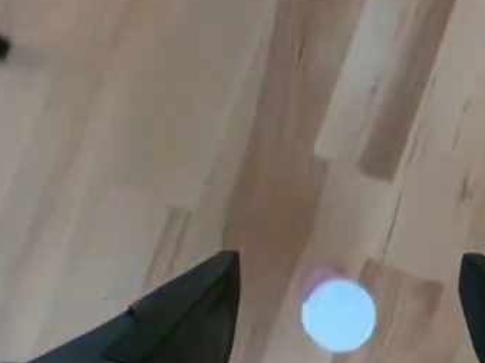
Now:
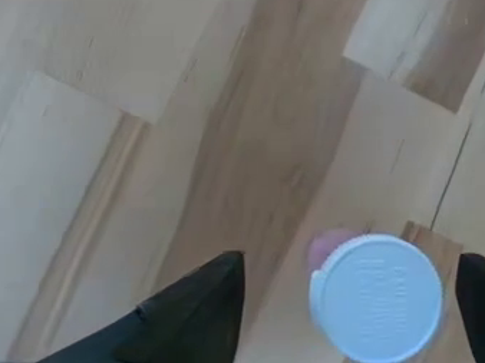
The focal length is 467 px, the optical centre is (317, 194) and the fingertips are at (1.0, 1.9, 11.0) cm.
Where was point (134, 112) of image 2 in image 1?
[179, 206]
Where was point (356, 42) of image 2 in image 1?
[321, 143]
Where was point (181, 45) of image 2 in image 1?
[206, 158]
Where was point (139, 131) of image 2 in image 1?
[184, 219]
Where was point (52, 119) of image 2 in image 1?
[124, 218]
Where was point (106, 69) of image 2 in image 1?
[158, 180]
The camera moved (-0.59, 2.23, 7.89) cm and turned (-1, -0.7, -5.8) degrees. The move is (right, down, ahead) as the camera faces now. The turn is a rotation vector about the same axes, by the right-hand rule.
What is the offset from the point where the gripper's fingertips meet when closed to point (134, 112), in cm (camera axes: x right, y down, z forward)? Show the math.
In image 1: (179, 206)
Lens distortion: small
With the camera's turn undone = (179, 206) rotated by (1, 0.7, 5.8) degrees = (185, 184)
Disparity in y = 184 − 112 = 72 px
Pixels from centre = 184 − 194 = -10 px
Depth = (focal length × move down − pixels from centre × move ahead) ÷ disparity = (467 × 2.23 − (-10) × 7.89) ÷ 72 = (1041.41 − (-78.9)) ÷ 72 = 1120.31 ÷ 72 = 15.6 cm
Right of the camera = (x − centre x) × depth ÷ focal length = (134 − 317) × 15.6 ÷ 467 = -6.1 cm
Down from the camera = (y − centre y) × depth ÷ focal length = (112 − 194) × 15.6 ÷ 467 = -2.7 cm
From the fingertips = (right, down, depth) − fingertips = (-6.1, -2.7, 15.6) − (1.0, 1.9, 11.0) = (-7.1, -4.6, 4.6) cm
Between the fingers? no
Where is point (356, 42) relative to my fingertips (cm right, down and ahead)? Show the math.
In image 1: (321, 143)
Lens distortion: small
With the camera's turn undone = (321, 143) rotated by (1, 0.7, 5.8) degrees = (332, 136)
Disparity in y = 136 − 42 = 94 px
Pixels from centre = 136 − 194 = -58 px
Depth = (focal length × move down − pixels from centre × move ahead) ÷ disparity = (467 × 2.23 − (-58) × 7.89) ÷ 94 = (1041.41 − (-457.62)) ÷ 94 = 1499.03 ÷ 94 = 15.9 cm
Right of the camera = (x − centre x) × depth ÷ focal length = (356 − 317) × 15.9 ÷ 467 = 1.3 cm
Down from the camera = (y − centre y) × depth ÷ focal length = (42 − 194) × 15.9 ÷ 467 = -5.2 cm
From the fingertips = (right, down, depth) − fingertips = (1.3, -5.2, 15.9) − (1.0, 1.9, 11.0) = (0.3, -7.1, 4.9) cm
Between the fingers? no
